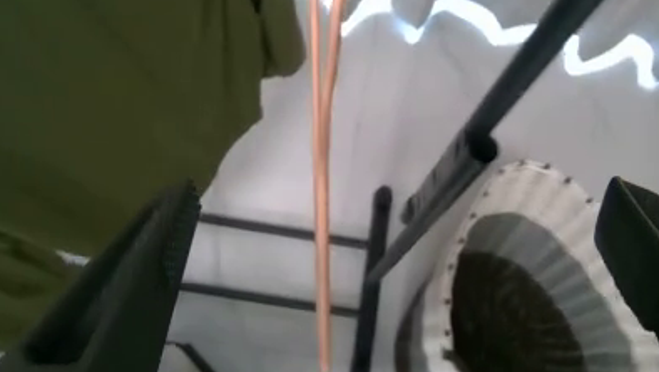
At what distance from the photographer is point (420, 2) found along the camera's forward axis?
47.70 inches

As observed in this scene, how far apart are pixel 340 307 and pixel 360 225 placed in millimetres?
179

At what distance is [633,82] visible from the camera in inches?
50.86

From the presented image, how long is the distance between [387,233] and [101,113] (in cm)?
77.4

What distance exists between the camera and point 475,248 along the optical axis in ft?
3.238

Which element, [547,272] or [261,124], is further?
[261,124]

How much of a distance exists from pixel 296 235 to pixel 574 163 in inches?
26.13

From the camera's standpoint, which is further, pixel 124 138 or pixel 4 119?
pixel 124 138

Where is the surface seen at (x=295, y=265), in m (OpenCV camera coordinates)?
(-0.071, 0.164, 1.123)

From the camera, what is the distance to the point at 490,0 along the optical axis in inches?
48.47

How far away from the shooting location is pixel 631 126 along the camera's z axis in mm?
1269

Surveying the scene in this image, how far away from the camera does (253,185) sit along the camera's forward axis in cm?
116.9

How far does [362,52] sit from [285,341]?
669 millimetres

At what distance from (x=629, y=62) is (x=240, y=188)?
3.220 feet

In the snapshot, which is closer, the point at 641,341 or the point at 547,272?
the point at 641,341

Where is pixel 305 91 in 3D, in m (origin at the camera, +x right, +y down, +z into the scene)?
(-0.054, -0.213, 1.237)

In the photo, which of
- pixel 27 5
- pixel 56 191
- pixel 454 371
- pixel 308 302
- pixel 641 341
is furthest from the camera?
pixel 308 302

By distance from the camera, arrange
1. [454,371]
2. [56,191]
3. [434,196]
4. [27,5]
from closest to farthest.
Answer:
1. [27,5]
2. [56,191]
3. [434,196]
4. [454,371]

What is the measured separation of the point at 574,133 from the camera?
125.3 centimetres

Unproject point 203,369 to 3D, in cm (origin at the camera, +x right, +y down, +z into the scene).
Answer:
(-19.3, 28.0, 82.7)

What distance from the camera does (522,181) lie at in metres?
0.765

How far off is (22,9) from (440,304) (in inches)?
20.42

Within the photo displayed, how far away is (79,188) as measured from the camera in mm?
474
